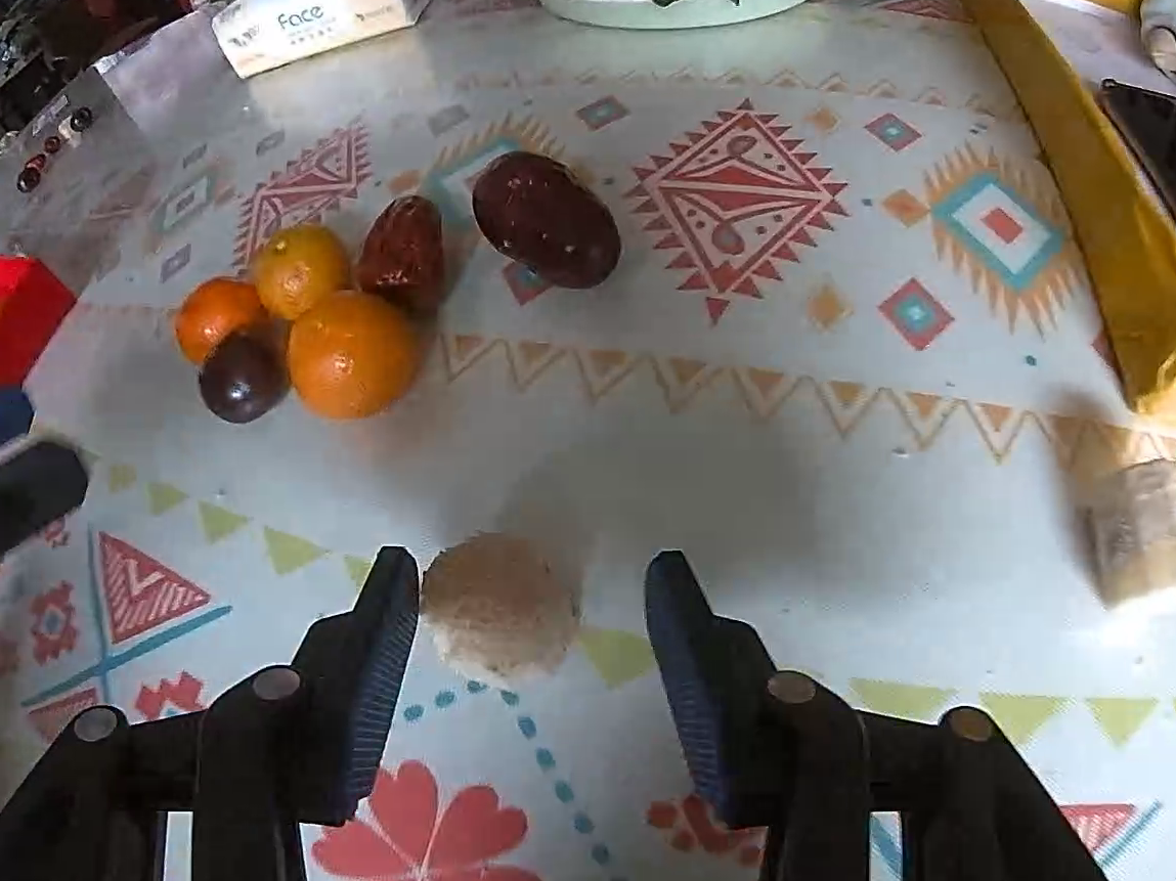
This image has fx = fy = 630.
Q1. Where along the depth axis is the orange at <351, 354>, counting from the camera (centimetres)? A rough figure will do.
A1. About 15cm.

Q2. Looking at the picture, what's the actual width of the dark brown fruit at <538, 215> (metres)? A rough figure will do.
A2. 0.03m, roughly.

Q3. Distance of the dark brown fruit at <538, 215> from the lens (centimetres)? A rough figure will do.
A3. The camera is 16cm from the dark brown fruit at <538, 215>.

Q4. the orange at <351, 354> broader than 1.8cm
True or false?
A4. true

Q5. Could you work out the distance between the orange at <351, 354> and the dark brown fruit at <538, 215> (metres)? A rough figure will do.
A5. About 0.06m, straight-line.

